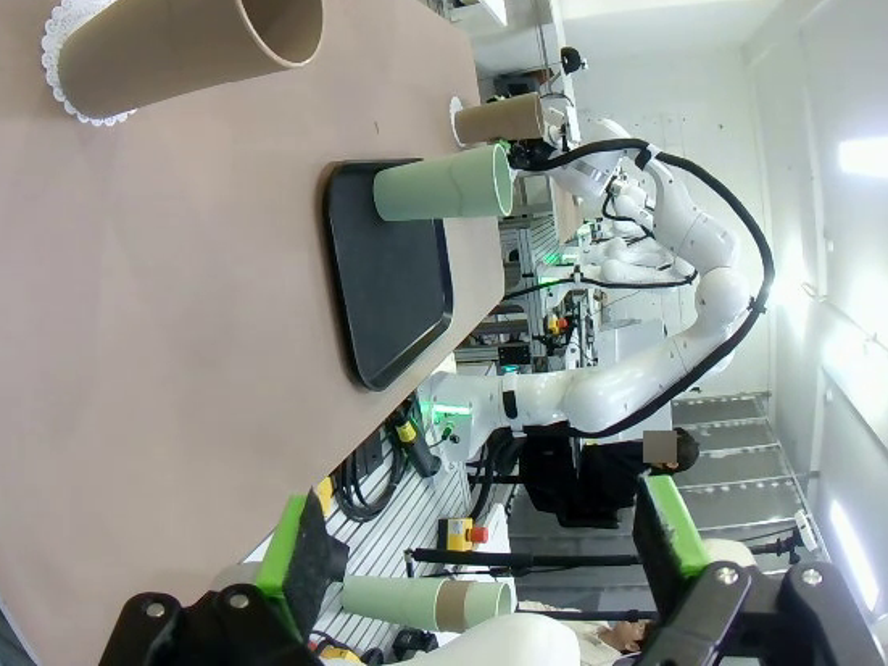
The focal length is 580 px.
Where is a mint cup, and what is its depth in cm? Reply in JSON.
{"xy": [468, 183], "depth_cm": 65.3}
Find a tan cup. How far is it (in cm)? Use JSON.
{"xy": [231, 13], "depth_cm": 23.6}
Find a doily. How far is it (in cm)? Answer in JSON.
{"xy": [78, 8], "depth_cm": 29.4}
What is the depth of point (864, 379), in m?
3.05
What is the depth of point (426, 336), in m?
0.83
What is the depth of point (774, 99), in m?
4.58
